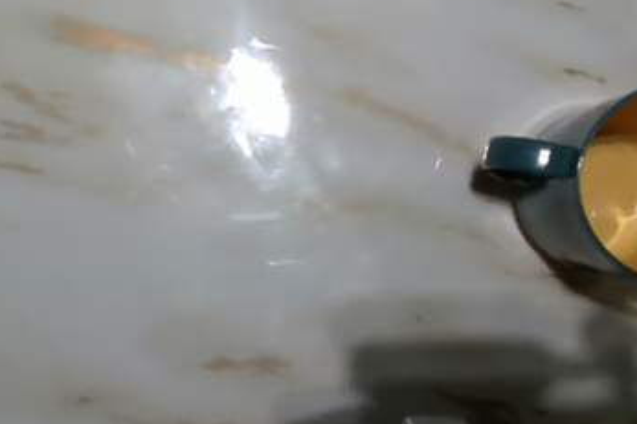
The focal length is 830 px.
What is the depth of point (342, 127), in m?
0.43
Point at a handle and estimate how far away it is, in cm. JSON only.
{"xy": [524, 158], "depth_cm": 34.5}
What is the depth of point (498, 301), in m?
0.43
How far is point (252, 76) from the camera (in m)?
0.42
